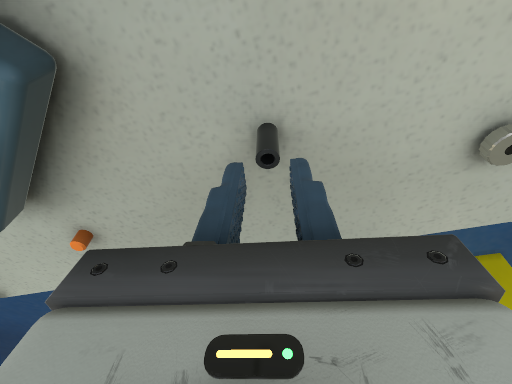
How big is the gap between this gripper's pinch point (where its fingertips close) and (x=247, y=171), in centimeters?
6.2

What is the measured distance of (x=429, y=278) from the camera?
2.44 inches

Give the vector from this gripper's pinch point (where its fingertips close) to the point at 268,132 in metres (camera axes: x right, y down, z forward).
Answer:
(0.002, -0.030, 0.018)

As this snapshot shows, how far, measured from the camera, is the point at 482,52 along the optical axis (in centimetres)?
15.8

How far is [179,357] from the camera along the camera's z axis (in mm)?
51

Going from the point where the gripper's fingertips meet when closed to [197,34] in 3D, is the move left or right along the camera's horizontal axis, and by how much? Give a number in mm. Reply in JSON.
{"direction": "left", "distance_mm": 42}

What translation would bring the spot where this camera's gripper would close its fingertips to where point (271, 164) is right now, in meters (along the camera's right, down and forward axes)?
(0.003, -0.007, 0.011)

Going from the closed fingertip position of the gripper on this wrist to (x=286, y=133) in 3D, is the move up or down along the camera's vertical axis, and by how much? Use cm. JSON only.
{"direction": "up", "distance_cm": 3.3}

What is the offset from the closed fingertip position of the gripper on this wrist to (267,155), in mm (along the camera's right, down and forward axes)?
(1, -15, 19)

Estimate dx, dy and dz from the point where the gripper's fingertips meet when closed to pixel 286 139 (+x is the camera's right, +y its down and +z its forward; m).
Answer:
(0.016, -0.029, 0.038)

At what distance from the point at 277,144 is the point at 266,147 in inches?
0.48

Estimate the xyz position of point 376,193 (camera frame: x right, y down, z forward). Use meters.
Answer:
(0.108, 0.001, 0.236)

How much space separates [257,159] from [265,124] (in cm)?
3.4

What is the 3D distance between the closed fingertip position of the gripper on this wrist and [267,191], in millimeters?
75

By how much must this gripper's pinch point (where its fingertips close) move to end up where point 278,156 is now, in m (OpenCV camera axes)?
(0.007, -0.012, 0.006)

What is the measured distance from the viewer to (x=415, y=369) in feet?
0.150

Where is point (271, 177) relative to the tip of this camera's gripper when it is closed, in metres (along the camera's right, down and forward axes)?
(0.006, -0.002, 0.064)

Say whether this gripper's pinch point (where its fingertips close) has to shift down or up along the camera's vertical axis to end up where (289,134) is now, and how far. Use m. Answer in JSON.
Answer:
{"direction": "up", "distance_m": 0.033}

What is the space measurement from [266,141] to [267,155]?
0.041 feet

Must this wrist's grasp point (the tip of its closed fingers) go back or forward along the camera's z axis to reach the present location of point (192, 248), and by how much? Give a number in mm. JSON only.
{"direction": "back", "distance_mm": 85}
